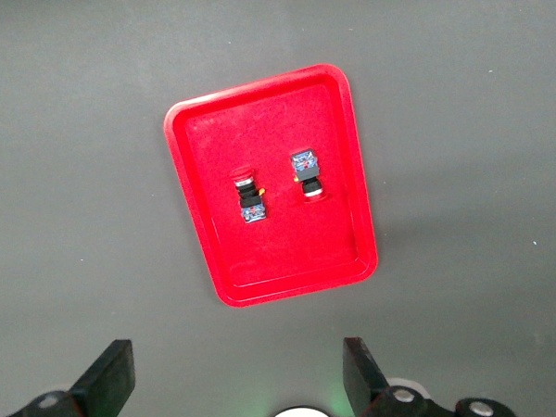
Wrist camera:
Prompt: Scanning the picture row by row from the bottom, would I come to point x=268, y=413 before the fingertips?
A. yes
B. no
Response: A. yes

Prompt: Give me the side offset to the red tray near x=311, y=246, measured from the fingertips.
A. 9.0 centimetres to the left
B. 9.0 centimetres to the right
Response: B. 9.0 centimetres to the right

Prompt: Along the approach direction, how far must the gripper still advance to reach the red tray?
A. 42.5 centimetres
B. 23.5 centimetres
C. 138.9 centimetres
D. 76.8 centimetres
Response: A. 42.5 centimetres

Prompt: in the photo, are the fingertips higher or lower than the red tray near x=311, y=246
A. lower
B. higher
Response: A. lower

